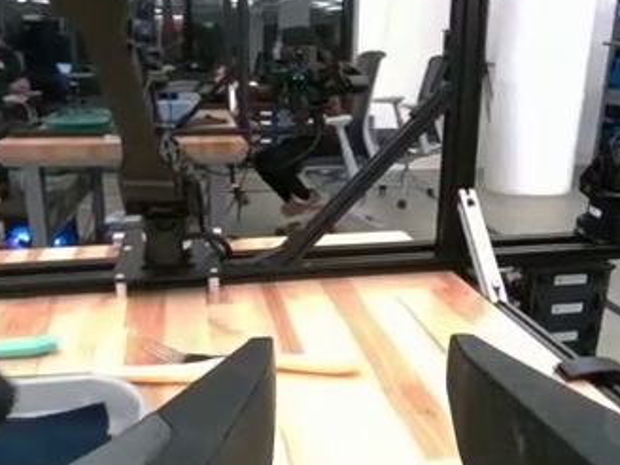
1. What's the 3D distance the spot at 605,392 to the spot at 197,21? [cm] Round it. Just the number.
327
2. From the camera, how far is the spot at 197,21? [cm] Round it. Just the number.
339
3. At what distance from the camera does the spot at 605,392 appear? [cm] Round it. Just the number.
51
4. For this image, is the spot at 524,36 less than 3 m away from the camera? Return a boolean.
false
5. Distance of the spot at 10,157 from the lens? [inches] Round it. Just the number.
76
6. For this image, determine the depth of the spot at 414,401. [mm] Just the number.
499
